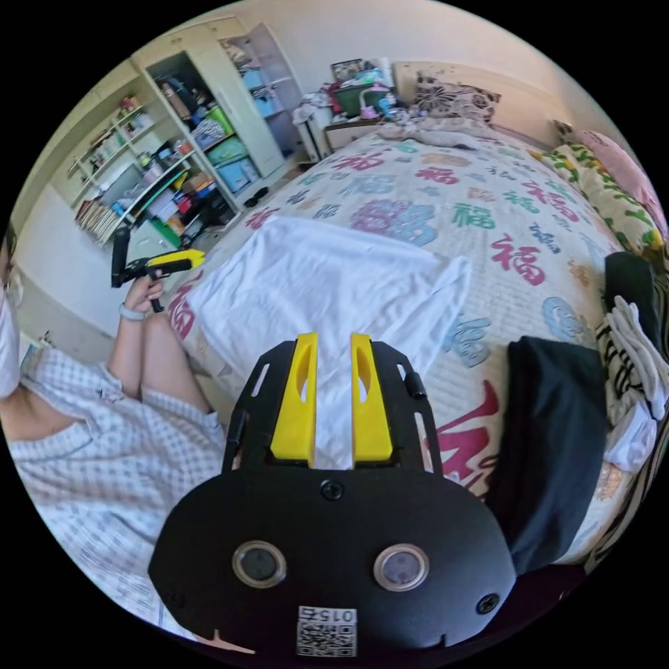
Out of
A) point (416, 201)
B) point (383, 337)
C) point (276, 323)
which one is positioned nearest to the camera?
point (383, 337)

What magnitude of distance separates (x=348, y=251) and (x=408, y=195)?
8.93 inches

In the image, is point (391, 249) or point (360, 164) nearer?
point (391, 249)

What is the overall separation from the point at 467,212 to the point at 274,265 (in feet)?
1.376

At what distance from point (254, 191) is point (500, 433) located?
2.462 meters

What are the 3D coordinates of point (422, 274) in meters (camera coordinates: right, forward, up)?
(0.132, 0.270, 0.098)

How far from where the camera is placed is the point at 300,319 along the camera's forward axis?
0.285m

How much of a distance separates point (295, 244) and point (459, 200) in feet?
1.258

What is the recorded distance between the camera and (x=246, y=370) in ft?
0.929

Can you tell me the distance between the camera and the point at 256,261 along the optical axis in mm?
408

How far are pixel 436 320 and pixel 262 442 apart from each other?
0.246 m

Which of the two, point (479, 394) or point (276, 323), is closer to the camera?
point (479, 394)

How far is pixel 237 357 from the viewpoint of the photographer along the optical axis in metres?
0.299

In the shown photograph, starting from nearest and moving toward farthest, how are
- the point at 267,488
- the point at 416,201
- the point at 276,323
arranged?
the point at 267,488
the point at 276,323
the point at 416,201

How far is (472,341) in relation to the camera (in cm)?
21.2

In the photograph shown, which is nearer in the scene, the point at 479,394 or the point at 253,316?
the point at 479,394

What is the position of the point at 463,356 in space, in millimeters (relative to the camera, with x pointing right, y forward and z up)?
(157, 210, -20)

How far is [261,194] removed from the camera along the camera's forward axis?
5.312ft

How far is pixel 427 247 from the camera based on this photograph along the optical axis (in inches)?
11.29

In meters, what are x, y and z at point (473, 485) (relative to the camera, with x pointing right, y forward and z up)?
(0.154, 0.148, -0.162)

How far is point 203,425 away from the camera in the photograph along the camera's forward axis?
421mm

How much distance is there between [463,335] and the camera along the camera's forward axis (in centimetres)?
21.8

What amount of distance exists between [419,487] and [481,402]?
20.4cm
